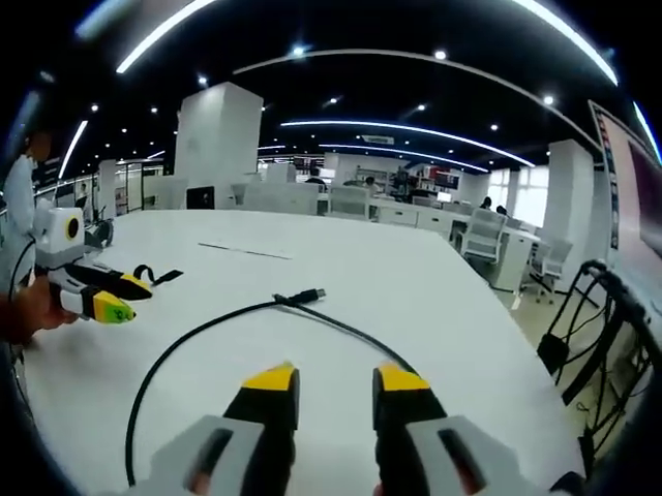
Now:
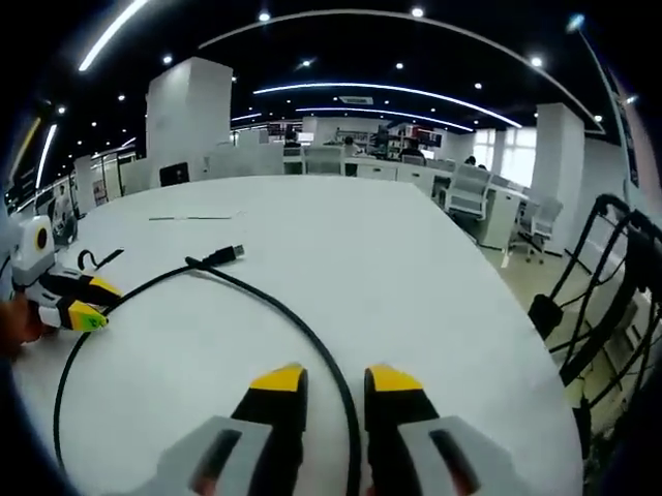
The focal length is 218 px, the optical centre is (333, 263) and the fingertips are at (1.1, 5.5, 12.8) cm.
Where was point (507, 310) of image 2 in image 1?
[514, 343]
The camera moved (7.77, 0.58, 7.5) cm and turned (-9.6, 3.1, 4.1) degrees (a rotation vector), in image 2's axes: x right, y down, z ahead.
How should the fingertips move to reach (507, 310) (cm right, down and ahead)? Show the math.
Same point in image 1: (514, 343)
Lens distortion: too large to triangulate
Depth by eye ~ 17.8 cm
Right of the camera ~ 19.0 cm
Down from the camera ~ 5.2 cm
Offset = (right, down, depth) - fingertips = (19.0, 5.2, 17.8) - (1.1, 5.5, 12.8) = (17.9, -0.3, 5.0) cm
If I closed now, would that point be between the fingertips? no
